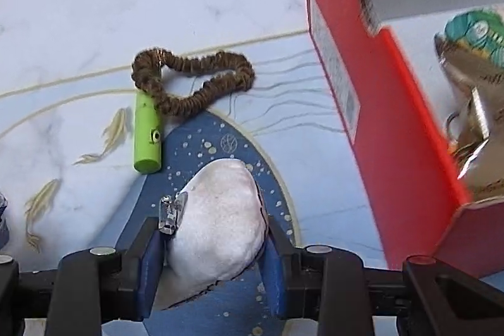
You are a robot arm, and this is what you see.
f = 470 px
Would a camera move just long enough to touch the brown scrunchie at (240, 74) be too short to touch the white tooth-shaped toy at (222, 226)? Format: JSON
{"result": "no"}
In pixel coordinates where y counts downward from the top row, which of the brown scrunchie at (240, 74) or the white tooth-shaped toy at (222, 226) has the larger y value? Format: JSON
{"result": "the white tooth-shaped toy"}
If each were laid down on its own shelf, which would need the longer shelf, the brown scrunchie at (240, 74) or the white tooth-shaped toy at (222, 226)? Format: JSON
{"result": "the brown scrunchie"}
